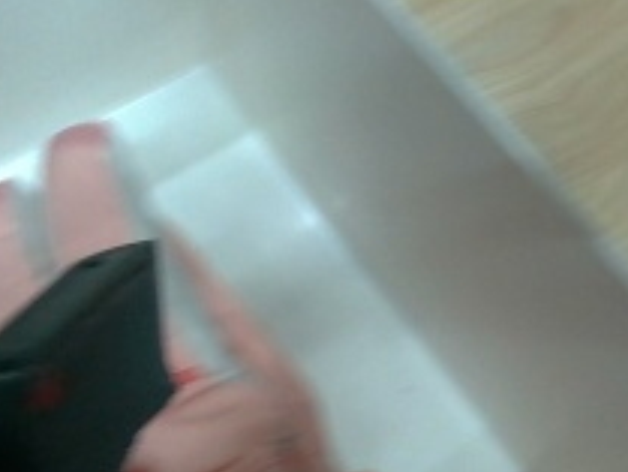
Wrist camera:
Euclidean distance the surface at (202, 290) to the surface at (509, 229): 0.092 m
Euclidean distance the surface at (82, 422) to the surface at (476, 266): 0.167 m
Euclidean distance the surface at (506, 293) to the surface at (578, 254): 0.046 m
